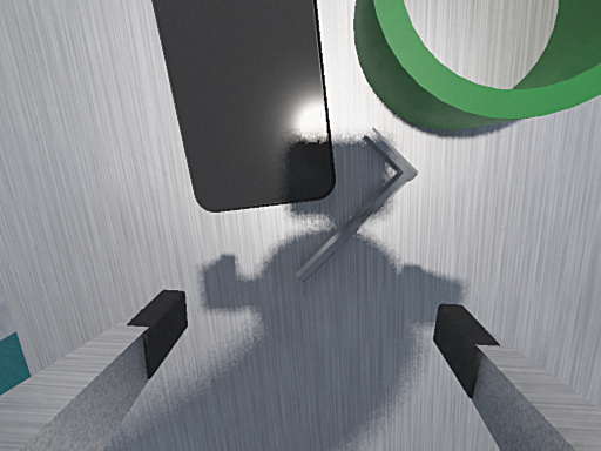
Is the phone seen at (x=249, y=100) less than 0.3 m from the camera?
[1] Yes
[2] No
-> [1]
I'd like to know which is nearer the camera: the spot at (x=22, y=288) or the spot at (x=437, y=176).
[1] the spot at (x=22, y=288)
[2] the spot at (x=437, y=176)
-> [2]
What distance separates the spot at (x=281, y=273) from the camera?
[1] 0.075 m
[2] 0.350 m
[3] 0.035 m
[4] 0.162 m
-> [4]
